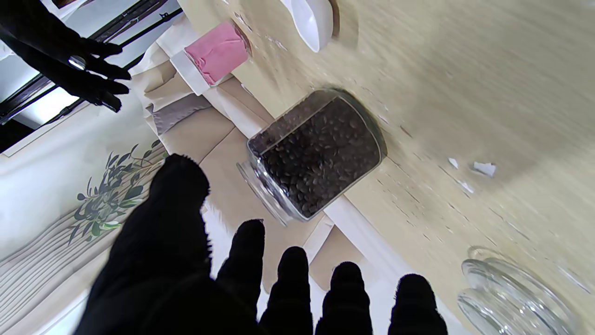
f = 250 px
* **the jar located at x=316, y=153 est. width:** 5.7 inches
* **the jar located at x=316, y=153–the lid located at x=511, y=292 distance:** 7.8 inches
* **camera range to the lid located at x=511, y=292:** 7.9 inches
